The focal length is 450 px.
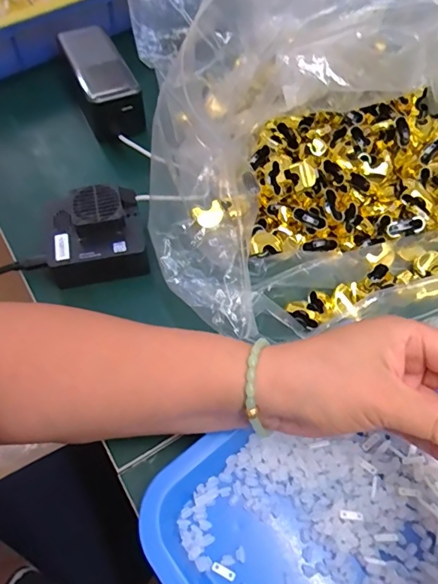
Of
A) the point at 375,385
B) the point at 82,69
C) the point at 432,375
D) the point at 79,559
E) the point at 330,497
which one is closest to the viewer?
the point at 375,385

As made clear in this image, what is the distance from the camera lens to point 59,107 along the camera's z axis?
1.685ft

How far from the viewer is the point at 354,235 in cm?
39.4

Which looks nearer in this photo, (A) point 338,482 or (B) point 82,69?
(A) point 338,482

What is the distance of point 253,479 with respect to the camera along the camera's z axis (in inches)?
11.75

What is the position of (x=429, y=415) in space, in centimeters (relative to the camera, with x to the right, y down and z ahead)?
(10.5, 6.2, 22.6)

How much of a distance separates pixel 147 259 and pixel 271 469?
188 mm

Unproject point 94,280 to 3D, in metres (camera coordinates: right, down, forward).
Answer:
(-0.103, -0.010, 0.376)

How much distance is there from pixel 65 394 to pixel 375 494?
20.2 centimetres

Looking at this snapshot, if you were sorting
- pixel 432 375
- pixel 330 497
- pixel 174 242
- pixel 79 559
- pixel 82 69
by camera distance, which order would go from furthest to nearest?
1. pixel 79 559
2. pixel 82 69
3. pixel 174 242
4. pixel 330 497
5. pixel 432 375

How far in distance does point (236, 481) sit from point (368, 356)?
0.126 meters

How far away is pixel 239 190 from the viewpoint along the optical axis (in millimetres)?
418

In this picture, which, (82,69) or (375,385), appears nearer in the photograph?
(375,385)

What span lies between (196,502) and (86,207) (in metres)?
0.234

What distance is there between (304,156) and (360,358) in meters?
0.231

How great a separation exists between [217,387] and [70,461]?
0.381 meters

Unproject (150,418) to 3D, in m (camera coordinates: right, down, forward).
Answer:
(-0.041, 0.076, 0.274)

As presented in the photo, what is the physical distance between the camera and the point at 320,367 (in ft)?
0.799

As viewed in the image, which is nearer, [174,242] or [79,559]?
[174,242]

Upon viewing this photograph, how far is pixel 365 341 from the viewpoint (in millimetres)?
247

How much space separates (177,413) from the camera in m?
0.268

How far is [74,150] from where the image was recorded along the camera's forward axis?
0.465 meters

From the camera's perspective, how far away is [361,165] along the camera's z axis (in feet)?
1.340
